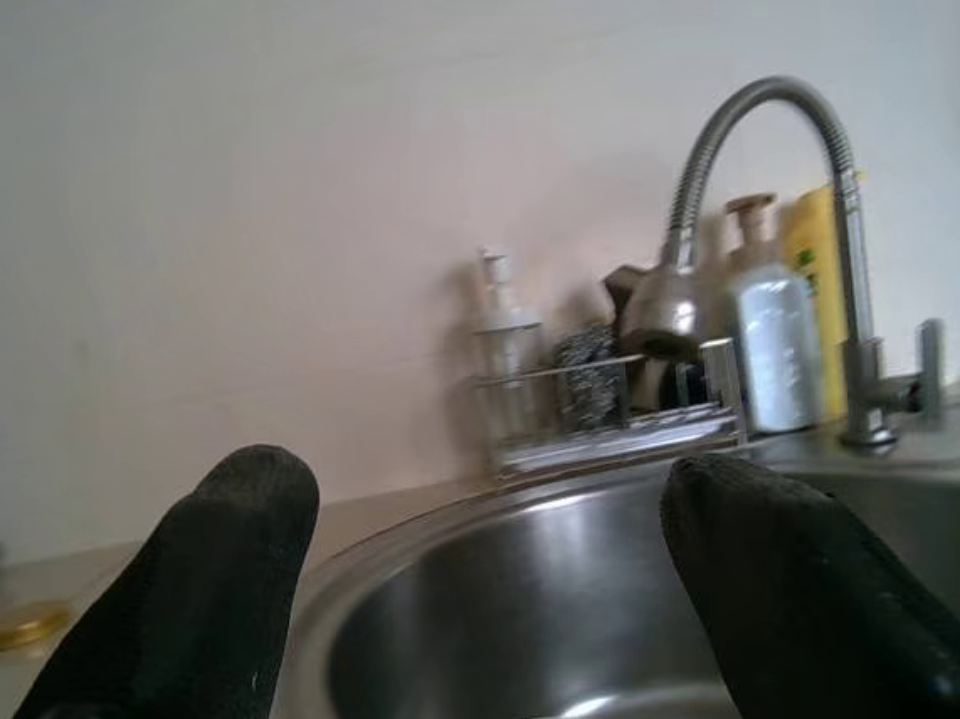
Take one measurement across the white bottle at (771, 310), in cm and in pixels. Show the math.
True span ≈ 18.4 cm
Opposite edges: (751, 197), (792, 429)
Apparent span = √((792 − 751)² + (429 − 197)²) = 236 px
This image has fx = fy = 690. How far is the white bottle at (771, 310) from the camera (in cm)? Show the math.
Distance from the camera = focal length × true span ÷ apparent span = 690 × 18.4 ÷ 236 = 53.8 cm
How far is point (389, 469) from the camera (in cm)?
58.5
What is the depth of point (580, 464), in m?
0.523
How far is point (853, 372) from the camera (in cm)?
48.2
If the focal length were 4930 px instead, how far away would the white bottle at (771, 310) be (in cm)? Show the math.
Distance from the camera = focal length × true span ÷ apparent span = 4930 × 18.4 ÷ 236 = 384.4 cm
